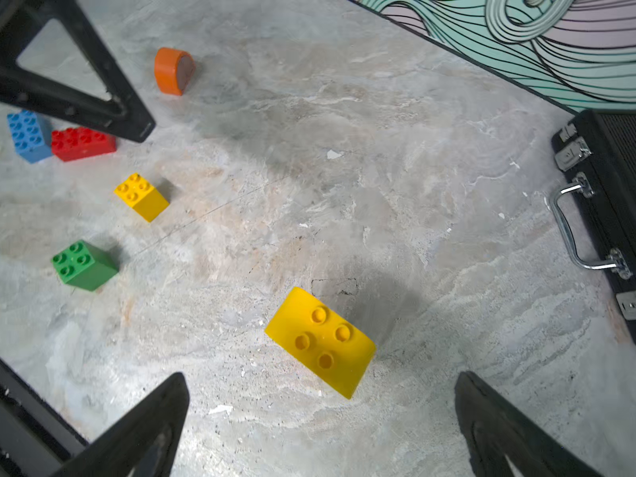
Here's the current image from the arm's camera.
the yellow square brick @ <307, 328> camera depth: 15.4 cm
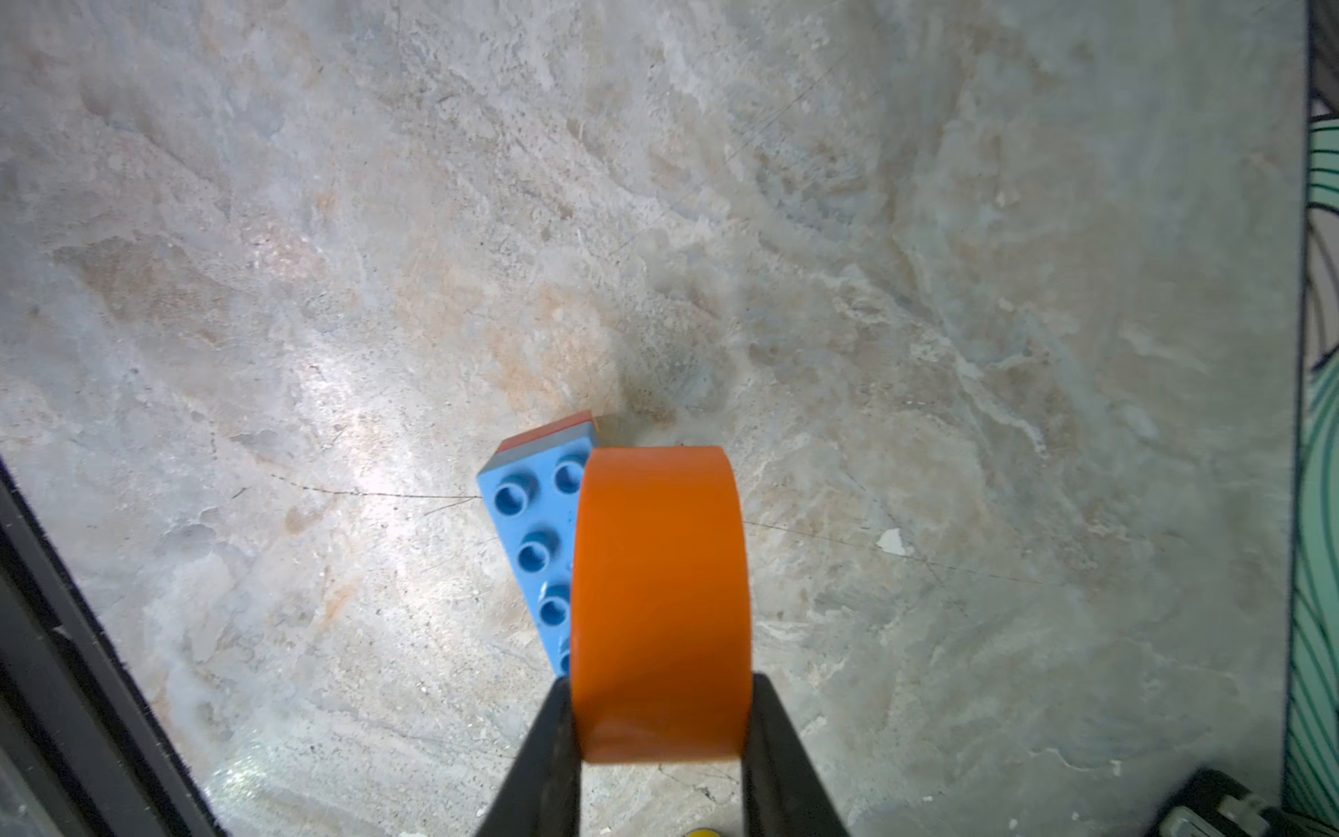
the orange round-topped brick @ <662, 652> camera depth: 7.8 cm
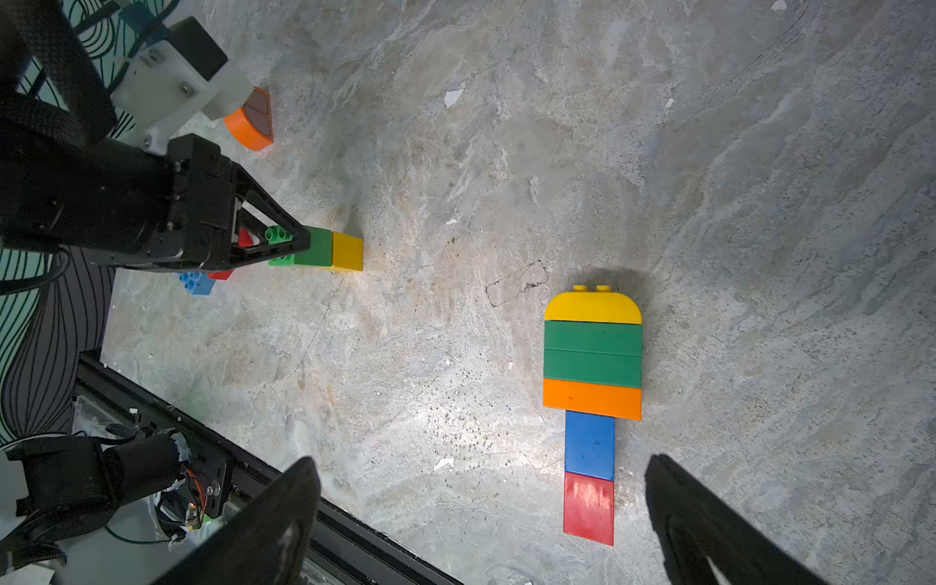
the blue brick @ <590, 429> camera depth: 22.4 cm
